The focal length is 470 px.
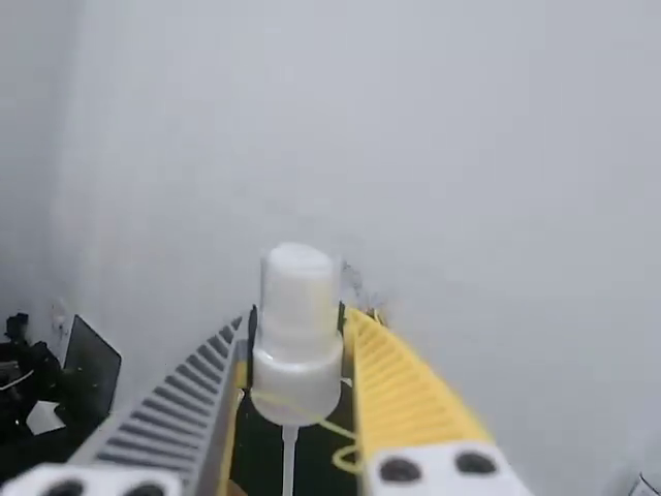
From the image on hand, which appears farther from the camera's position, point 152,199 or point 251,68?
point 152,199

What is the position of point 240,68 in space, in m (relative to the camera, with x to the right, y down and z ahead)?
(-0.092, -0.205, 0.555)

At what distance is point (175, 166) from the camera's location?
2.058 feet

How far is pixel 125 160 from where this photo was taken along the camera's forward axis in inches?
26.93

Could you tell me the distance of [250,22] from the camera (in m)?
0.54

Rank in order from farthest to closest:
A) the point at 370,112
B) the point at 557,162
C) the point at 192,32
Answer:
1. the point at 192,32
2. the point at 370,112
3. the point at 557,162

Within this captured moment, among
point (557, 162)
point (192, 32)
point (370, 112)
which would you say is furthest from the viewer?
point (192, 32)

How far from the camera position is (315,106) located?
0.50 metres

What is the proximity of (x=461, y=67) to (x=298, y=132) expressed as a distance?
18.0cm

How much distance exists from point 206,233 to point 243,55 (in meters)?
0.22

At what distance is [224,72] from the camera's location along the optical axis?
1.867 ft

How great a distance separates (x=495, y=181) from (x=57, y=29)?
725 mm

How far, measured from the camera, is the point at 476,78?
0.41 metres

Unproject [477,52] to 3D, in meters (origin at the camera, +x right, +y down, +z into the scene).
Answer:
(0.138, -0.164, 0.406)

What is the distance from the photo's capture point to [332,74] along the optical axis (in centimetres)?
48.8

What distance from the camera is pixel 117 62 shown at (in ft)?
2.24

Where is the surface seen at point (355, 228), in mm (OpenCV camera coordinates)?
(39, -14, 479)

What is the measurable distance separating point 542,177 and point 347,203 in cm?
18.3

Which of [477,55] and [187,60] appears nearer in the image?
[477,55]

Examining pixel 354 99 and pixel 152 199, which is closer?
pixel 354 99

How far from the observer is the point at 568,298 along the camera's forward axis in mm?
374

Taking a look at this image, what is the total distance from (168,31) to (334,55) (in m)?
0.26

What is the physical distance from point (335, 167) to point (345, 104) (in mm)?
64
